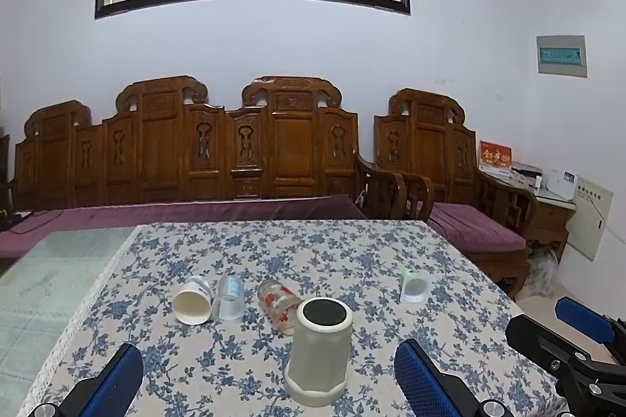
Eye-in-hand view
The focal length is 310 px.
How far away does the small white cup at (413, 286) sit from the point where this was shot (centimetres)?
The camera sees the small white cup at (413, 286) at a depth of 59.4 cm.
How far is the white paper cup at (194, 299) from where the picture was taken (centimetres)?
Relative to the camera, the white paper cup at (194, 299) sits at a depth of 53.8 cm.
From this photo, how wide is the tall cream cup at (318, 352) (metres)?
The width across the tall cream cup at (318, 352) works out to 0.075 m.
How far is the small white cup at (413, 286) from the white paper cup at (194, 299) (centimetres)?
Measured point to point, the small white cup at (413, 286) and the white paper cup at (194, 299) are 43.0 cm apart.
